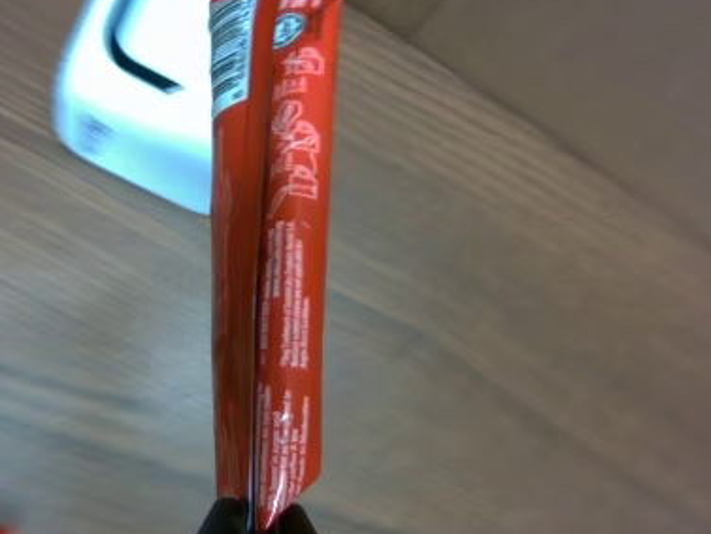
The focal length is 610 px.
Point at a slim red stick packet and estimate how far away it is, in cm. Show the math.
Location: (274, 25)
Edges: (214, 250), (325, 250)
Size in pixels = 325 - 214 = 111 px
Real size ≈ 1.7 cm
Distance = focal length × real size / size in pixels = 610 × 1.7 / 111 = 9.3 cm
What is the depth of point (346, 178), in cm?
34.2
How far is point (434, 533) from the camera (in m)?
0.33
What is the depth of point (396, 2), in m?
0.36
